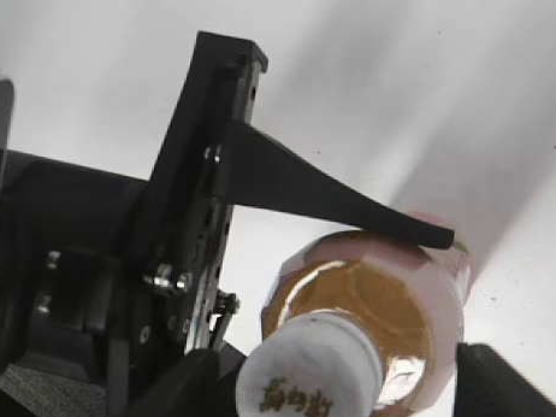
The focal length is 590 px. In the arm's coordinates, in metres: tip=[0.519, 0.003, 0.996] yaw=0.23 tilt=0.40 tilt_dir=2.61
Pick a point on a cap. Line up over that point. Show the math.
Cap: at (308, 386)
Going straight down, the gripper lands at: (339, 389)
Error right in the image ≈ -0.006 m
Error up in the image ≈ 0.000 m
Image right, in the arm's axes = (cos(yaw), sin(yaw)) = (cos(0.23), sin(0.23)) = (0.974, 0.228)
Image up, in the arm's axes = (-sin(yaw), cos(yaw)) = (-0.228, 0.974)
Move = error right × image right + error up × image up = -0.006 × (0.974, 0.228) + 0.000 × (-0.228, 0.974) = (-0.006, -0.001) m
Target = tip + move = (0.519, 0.003) + (-0.006, -0.001) = (0.513, 0.002) m
Distance to move = √((-0.006)² + (-0.001)²) = 0.006 m
Lined up to begin with (within 0.02 m)? 0.006 < 0.02, so yes
